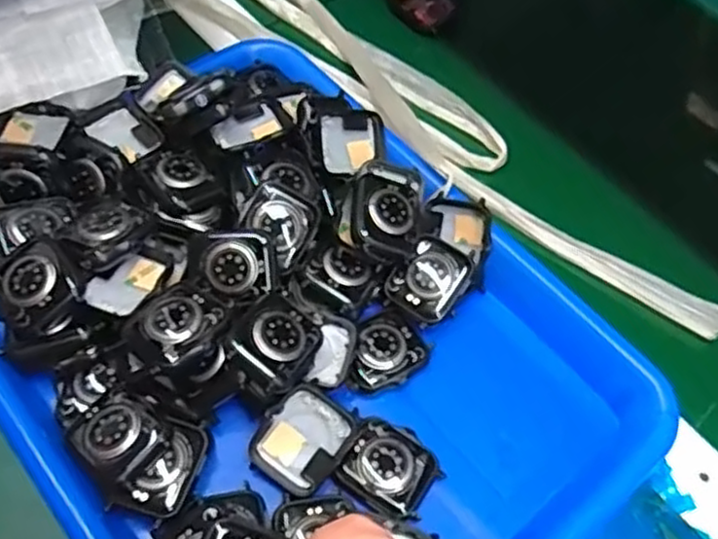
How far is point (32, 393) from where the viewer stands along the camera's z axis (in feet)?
1.11

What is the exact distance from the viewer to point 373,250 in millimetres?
362

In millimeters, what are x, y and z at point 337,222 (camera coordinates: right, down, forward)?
(-11, -24, 361)

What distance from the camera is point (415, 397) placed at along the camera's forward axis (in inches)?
14.24

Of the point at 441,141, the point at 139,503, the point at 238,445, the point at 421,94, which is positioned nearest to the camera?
the point at 139,503

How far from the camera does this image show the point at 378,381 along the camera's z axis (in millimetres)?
356

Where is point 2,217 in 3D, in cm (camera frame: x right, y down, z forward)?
(-17.8, -2.6, 36.2)

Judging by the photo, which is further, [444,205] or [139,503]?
[444,205]

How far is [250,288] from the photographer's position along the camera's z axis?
0.35m

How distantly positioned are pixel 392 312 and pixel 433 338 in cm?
2.5

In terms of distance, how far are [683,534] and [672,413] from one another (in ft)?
0.19

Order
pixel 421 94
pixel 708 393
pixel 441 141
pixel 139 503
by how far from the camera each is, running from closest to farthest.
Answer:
1. pixel 139 503
2. pixel 708 393
3. pixel 441 141
4. pixel 421 94

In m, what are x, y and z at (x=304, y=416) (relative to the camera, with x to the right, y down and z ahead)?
(-0.025, 0.068, 0.335)

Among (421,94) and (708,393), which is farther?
(421,94)

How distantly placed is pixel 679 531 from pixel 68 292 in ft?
0.99

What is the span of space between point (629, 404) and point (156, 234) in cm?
24.9

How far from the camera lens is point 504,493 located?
1.114 feet

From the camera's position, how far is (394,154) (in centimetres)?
40.3

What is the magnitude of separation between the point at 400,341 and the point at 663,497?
0.476 ft

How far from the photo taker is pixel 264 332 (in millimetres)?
326

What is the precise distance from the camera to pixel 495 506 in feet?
1.10

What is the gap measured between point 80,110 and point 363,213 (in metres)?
0.17
